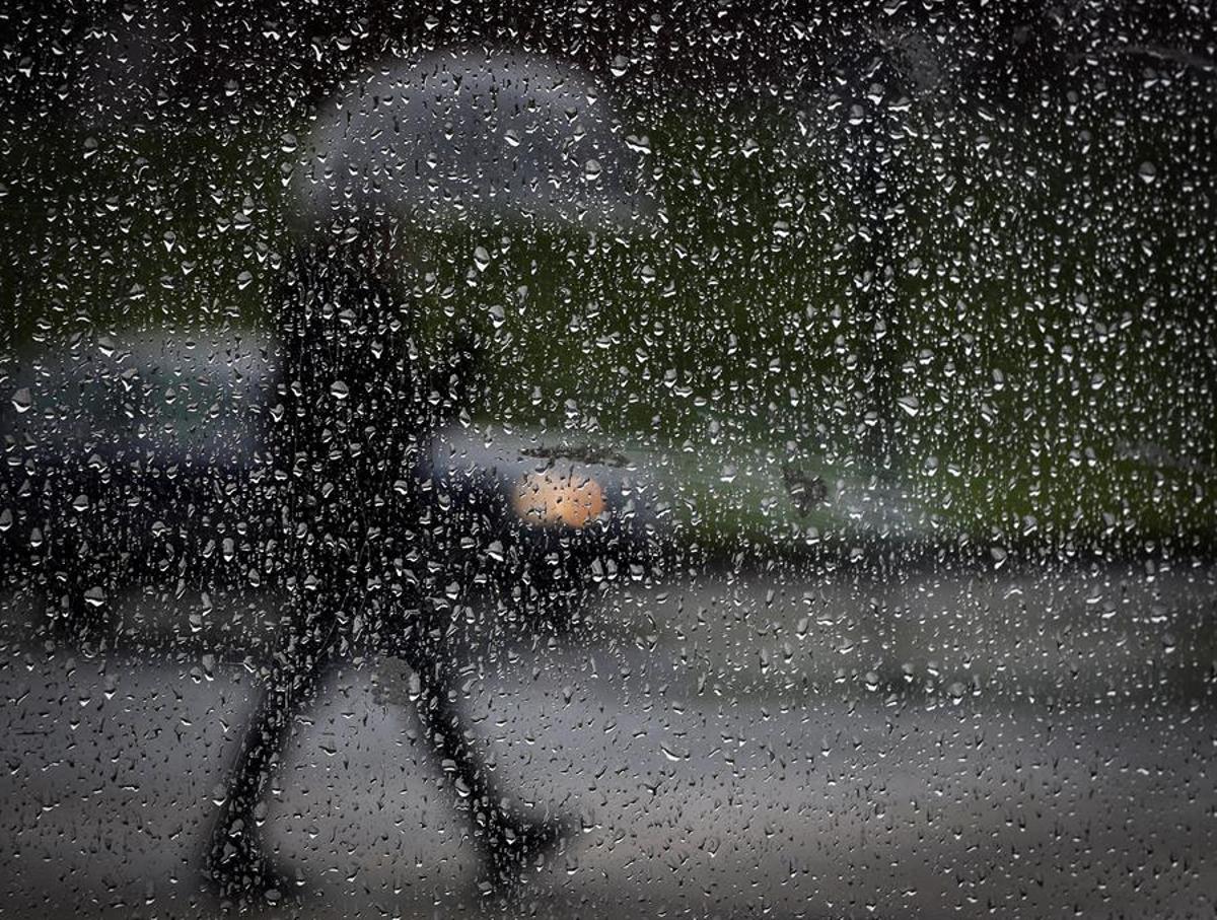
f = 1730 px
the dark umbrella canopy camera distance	439 cm.
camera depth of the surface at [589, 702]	442 cm.
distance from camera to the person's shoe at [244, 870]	434 cm.
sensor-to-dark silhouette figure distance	436 cm.
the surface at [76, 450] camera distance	430 cm.
